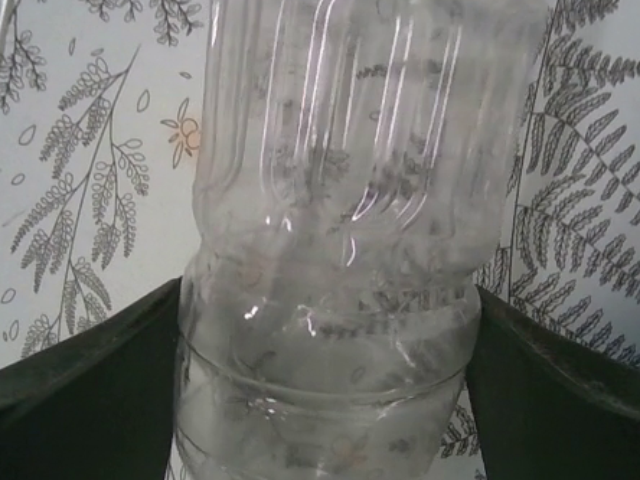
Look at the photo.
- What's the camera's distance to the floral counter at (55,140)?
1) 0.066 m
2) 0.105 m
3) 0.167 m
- 3) 0.167 m
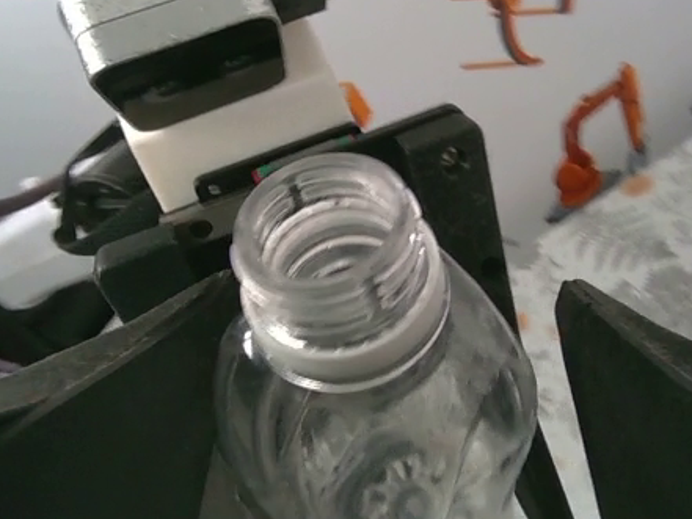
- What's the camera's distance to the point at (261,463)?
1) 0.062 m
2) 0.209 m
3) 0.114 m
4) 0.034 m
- 3) 0.114 m
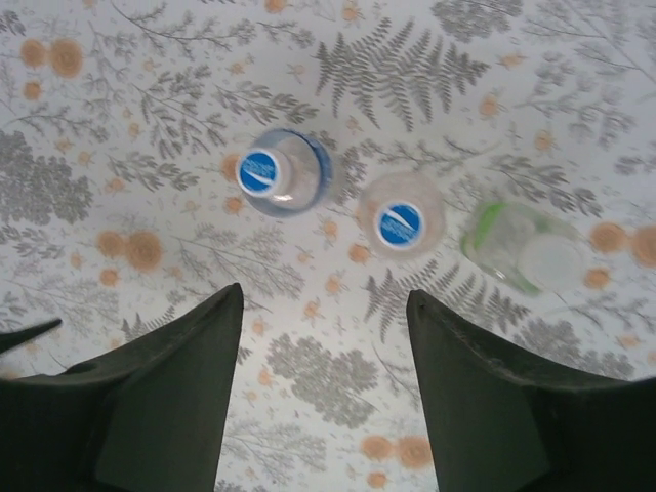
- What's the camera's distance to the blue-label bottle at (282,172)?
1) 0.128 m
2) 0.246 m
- 2) 0.246 m
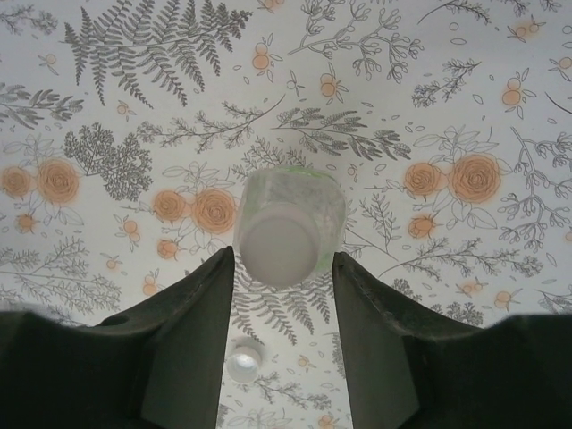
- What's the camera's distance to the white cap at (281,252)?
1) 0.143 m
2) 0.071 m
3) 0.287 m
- 1) 0.143 m
